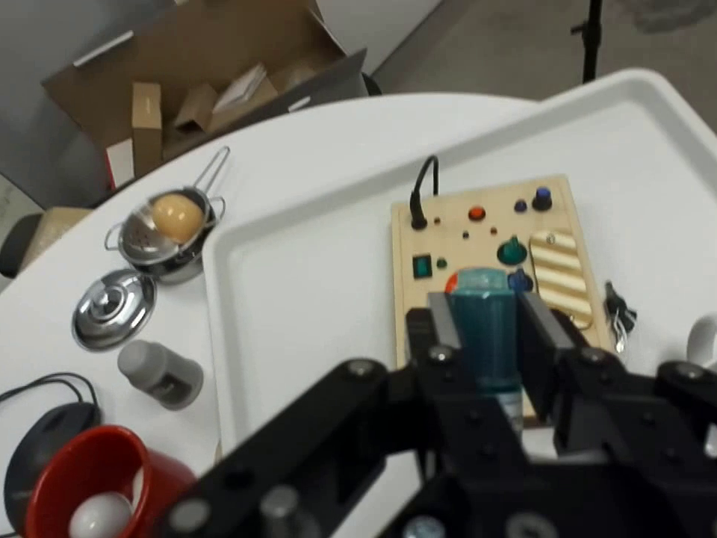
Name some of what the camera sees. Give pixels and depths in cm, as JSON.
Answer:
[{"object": "green marker", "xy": [487, 341], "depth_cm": 15.9}]

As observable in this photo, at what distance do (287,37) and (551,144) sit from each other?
565 millimetres

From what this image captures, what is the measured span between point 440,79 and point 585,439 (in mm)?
1727

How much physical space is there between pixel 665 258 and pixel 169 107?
76.0 cm

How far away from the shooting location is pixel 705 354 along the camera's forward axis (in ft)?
1.10

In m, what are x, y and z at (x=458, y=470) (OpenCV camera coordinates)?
(0.016, 0.032, 0.086)

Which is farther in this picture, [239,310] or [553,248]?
[239,310]

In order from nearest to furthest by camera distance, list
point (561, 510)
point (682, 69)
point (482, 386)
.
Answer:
point (561, 510) < point (482, 386) < point (682, 69)

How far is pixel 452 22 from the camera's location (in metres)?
1.84

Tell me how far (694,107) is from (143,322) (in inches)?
58.90

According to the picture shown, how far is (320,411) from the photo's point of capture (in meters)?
0.11

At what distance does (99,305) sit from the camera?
1.826ft

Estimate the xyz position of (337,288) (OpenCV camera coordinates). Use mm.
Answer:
(-19, 17, 500)

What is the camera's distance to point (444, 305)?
15.6 cm

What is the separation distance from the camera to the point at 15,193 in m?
1.95

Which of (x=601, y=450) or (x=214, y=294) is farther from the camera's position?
(x=214, y=294)

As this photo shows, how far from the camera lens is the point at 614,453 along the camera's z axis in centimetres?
9.9

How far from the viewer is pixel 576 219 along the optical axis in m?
0.43
